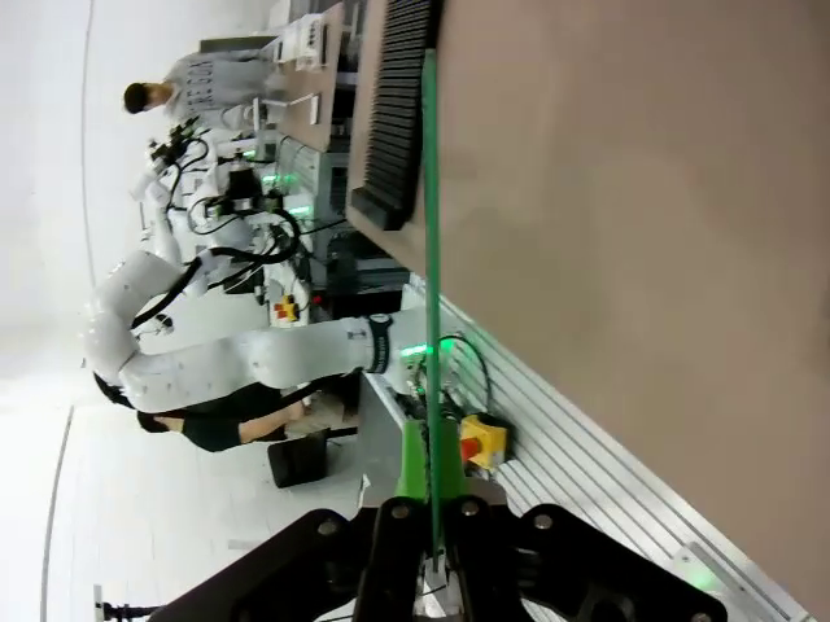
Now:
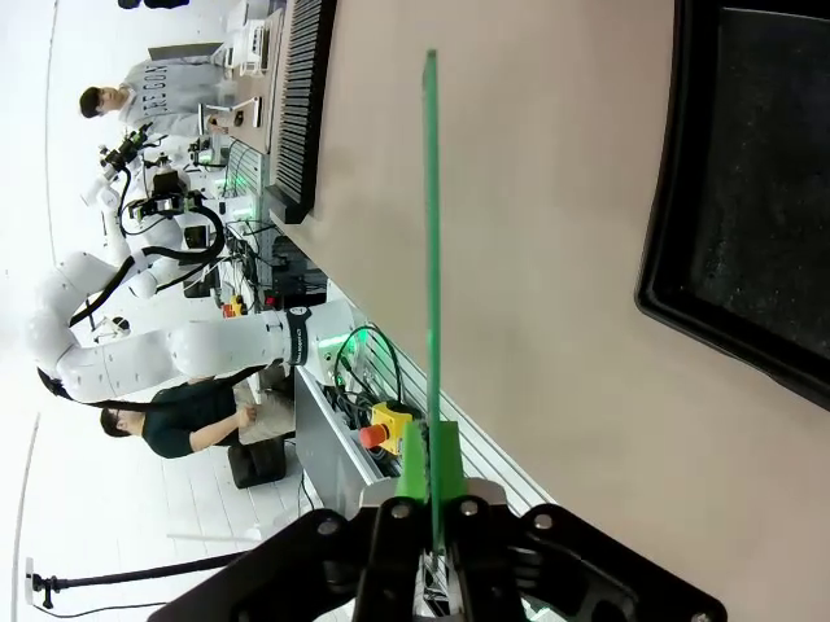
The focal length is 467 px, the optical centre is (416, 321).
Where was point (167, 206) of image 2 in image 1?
[246, 206]
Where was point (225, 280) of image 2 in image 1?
[271, 278]
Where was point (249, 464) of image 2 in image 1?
[289, 462]
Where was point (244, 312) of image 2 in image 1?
[298, 313]
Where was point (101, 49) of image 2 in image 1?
[140, 43]
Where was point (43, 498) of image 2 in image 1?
[76, 492]
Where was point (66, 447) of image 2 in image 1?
[101, 442]
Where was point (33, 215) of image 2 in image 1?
[69, 208]
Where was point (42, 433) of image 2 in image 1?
[76, 427]
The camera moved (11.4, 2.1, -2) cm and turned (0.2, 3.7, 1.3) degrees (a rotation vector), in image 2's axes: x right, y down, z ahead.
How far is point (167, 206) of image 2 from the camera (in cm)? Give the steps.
Same point in image 1: (246, 206)
Lens distortion: too large to triangulate
Estimated depth ≈ 83.1 cm
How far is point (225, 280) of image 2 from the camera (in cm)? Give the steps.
Same point in image 1: (271, 278)
Lens distortion: too large to triangulate
Estimated depth ≈ 270.9 cm
